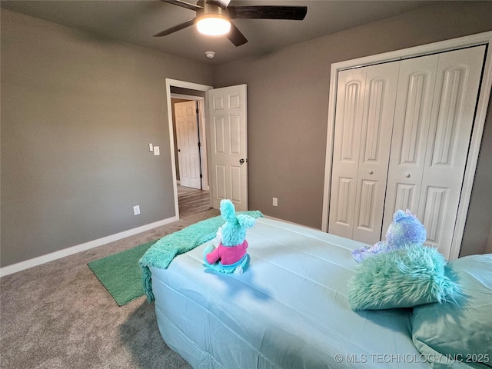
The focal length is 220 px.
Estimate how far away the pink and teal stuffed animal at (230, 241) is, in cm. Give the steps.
Opposite edges: (232, 201), (210, 269)
Physical size ≈ 36.9 cm
Size in the image = √((232 − 210)² + (269 − 201)²) = 71 px
Depth = focal length × physical size ÷ size in the image = 220 × 36.9 ÷ 71 = 114.3 cm
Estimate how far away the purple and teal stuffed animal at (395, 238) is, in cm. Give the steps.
Opposite edges: (352, 252), (426, 231)
Physical size ≈ 37.5 cm
Size in the image = √((426 − 352)² + (252 − 231)²) = 77 px
Depth = focal length × physical size ÷ size in the image = 220 × 37.5 ÷ 77 = 107.1 cm
